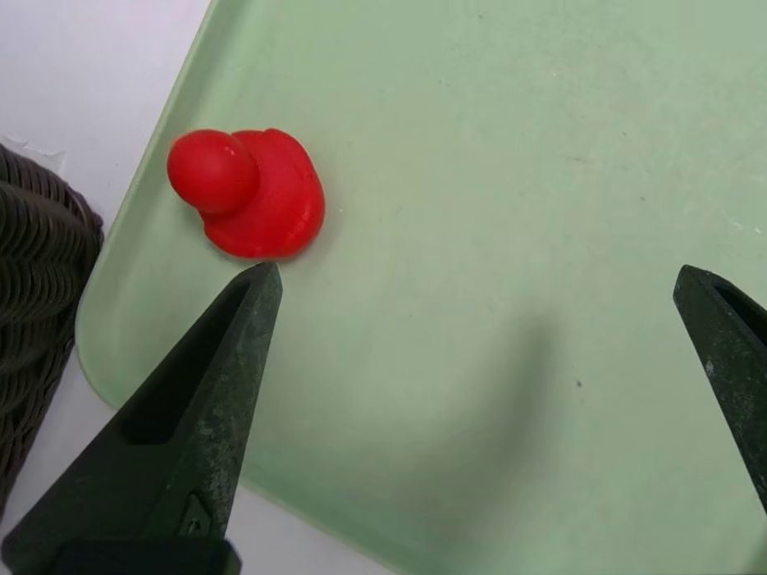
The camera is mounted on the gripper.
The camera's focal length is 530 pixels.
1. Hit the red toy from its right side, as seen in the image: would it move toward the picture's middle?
No
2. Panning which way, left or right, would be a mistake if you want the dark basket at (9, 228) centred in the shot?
Right
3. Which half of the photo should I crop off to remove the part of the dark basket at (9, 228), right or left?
Left
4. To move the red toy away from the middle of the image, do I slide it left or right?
Left
